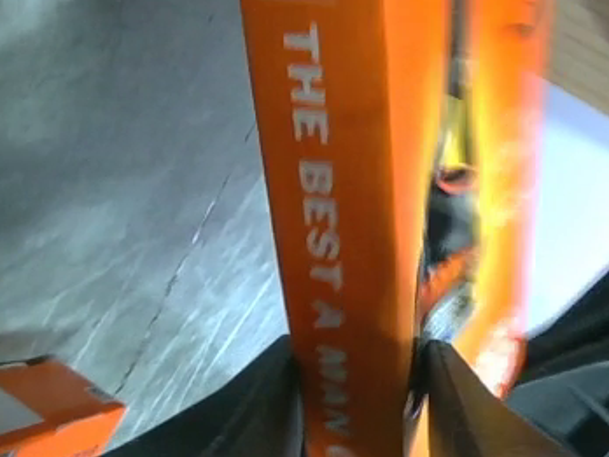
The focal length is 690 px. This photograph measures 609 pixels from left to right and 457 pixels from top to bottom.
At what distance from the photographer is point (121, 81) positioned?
0.152 metres

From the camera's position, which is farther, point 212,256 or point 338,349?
point 212,256

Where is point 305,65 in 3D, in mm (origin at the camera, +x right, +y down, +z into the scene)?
(0, -23, 100)

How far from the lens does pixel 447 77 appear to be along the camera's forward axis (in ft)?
0.410

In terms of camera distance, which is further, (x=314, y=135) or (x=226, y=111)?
(x=226, y=111)

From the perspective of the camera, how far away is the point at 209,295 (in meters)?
0.287

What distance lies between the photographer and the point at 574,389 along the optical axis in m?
0.236

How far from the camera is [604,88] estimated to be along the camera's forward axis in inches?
23.07

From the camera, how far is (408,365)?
125mm

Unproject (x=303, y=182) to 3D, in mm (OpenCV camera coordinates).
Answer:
(0, -7, 110)

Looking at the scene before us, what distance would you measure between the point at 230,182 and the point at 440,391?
0.143m

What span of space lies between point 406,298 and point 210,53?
0.297ft

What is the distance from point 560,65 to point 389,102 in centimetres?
55.6

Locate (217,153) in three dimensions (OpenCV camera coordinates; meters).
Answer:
(-0.026, -0.023, 0.216)

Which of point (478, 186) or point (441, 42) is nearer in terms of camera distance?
point (441, 42)

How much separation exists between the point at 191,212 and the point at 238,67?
51mm

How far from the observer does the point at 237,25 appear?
18.2 centimetres

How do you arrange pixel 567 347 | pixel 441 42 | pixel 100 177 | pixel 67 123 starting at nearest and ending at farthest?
pixel 441 42, pixel 67 123, pixel 100 177, pixel 567 347

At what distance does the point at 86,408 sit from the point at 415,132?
109mm

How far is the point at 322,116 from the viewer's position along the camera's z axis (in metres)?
0.103

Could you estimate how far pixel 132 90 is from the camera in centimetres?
15.7

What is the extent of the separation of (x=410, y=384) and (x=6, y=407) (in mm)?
87

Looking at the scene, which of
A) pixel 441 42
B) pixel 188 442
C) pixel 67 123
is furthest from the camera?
pixel 67 123
